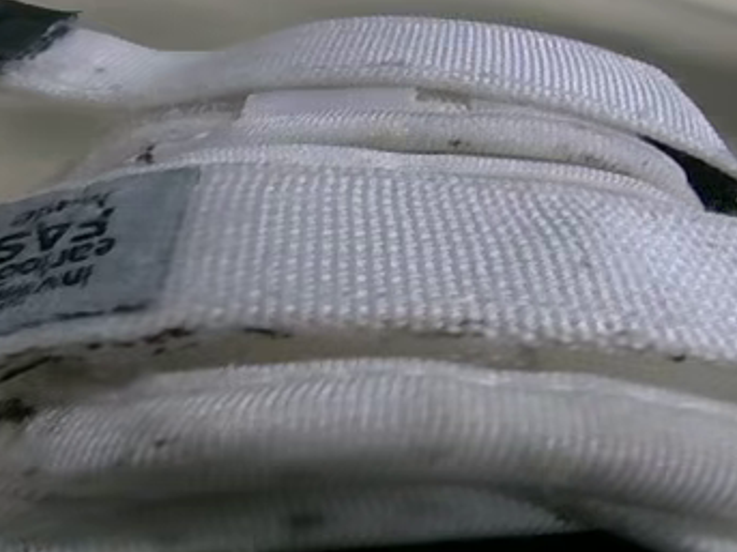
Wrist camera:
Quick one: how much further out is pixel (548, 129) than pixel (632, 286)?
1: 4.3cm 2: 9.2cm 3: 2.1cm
3
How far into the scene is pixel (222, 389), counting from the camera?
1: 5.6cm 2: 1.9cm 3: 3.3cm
1
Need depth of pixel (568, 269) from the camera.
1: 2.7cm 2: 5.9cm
2
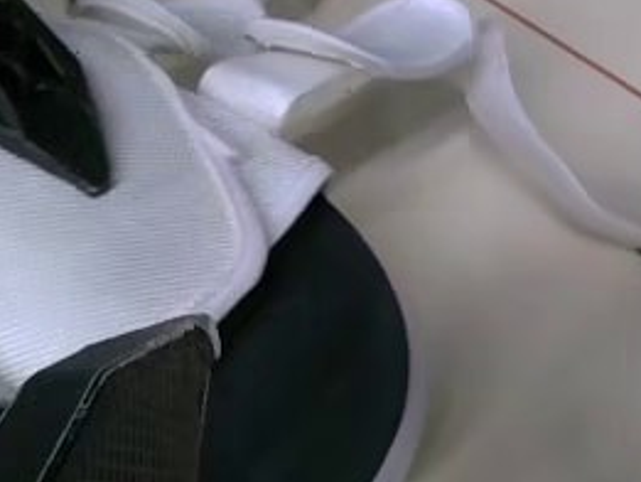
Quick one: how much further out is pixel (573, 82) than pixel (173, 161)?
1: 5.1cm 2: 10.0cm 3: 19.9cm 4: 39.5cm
2
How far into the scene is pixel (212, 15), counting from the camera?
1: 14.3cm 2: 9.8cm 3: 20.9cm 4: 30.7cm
4
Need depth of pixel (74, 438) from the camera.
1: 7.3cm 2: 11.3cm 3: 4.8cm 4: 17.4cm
1
